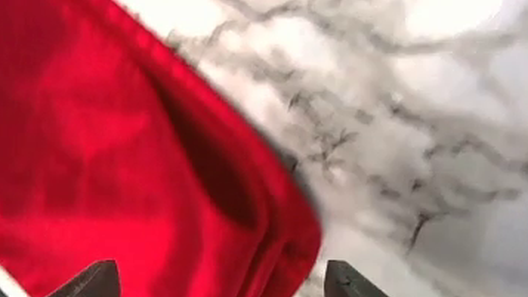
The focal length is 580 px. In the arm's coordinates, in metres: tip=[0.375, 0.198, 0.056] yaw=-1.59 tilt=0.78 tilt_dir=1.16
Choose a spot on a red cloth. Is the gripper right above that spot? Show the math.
Red cloth: pixel (83, 149)
Spot straight below the gripper: (306, 212)
Offset right in the picture: about -0.118 m
Offset up in the picture: about -0.022 m (measured parallel to the ground, though from here the point appears above the landing spot)
Picture right, in the arm's axes = (cos(yaw), sin(yaw)) = (cos(-1.59), sin(-1.59)) = (-0.019, -1.000)
Picture up, in the arm's axes = (-sin(yaw), cos(yaw)) = (1.000, -0.019)
Move = offset right * picture right + offset up * picture up = -0.118 * (-0.019, -1.000) + (-0.022) * (1.000, -0.019) = (-0.020, 0.118) m
Goal = tip + move = (0.375, 0.198) + (-0.020, 0.118) = (0.355, 0.316) m
Distance to move = sqrt((-0.020)^2 + 0.118^2) = 0.120 m
Lined up (within 0.02 m)? 0.120 >= 0.02, so no
